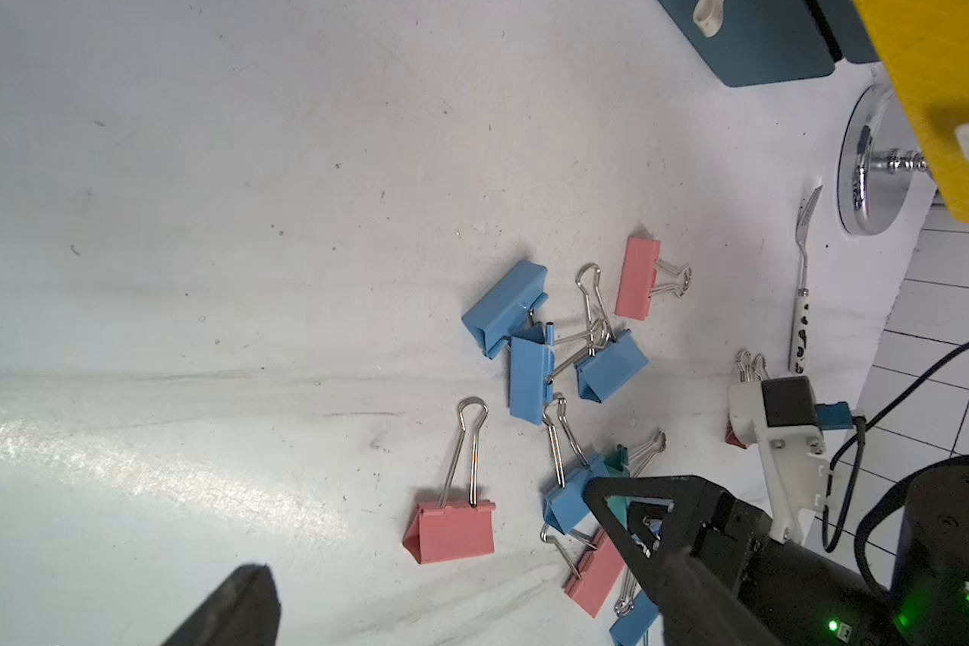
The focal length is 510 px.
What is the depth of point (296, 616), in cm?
25.0
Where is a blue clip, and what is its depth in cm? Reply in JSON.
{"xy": [516, 294], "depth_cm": 27.6}
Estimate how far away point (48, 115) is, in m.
0.165
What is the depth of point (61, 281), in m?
0.174
